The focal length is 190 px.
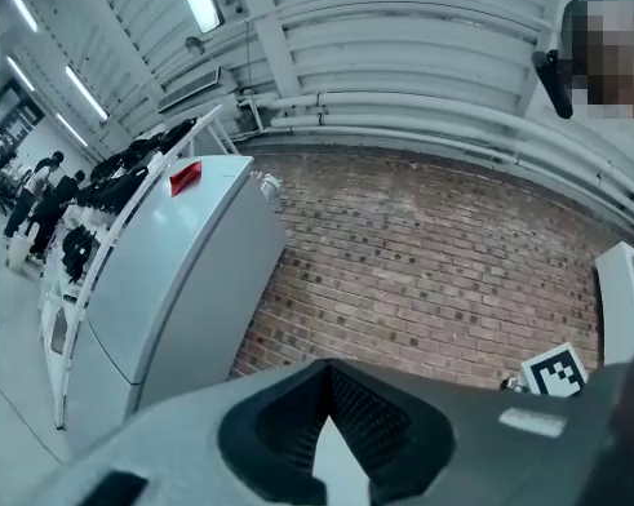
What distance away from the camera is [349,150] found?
62.21 inches

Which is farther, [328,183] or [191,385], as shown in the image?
[328,183]

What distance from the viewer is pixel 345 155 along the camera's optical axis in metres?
1.549

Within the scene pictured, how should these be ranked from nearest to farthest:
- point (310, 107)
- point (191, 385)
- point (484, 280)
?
1. point (191, 385)
2. point (484, 280)
3. point (310, 107)

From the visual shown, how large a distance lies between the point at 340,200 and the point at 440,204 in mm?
672

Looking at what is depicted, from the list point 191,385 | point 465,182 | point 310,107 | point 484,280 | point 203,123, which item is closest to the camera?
point 191,385

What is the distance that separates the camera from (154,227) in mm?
626

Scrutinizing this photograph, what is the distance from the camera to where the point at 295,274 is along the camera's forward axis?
3.673ft

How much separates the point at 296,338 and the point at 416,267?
0.741 meters

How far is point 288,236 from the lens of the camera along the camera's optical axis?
4.136 feet

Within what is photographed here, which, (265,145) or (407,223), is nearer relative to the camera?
(407,223)

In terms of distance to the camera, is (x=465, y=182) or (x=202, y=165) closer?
(x=202, y=165)

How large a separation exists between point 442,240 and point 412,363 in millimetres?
698

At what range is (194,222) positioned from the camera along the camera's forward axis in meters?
0.584

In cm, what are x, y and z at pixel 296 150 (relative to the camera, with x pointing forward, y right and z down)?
(175.0, -20.0, -98.0)

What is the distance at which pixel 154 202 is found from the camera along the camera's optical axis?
71.0 cm

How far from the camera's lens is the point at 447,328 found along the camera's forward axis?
0.794 meters

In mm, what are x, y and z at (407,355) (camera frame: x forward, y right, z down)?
(785, 421, 477)

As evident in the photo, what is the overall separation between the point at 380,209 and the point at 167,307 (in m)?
1.197

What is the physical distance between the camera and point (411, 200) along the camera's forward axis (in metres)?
1.189

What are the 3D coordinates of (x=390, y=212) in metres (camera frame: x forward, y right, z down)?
(1.178, 0.463, -0.262)

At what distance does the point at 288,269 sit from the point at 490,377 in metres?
1.220

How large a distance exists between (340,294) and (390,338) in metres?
0.337
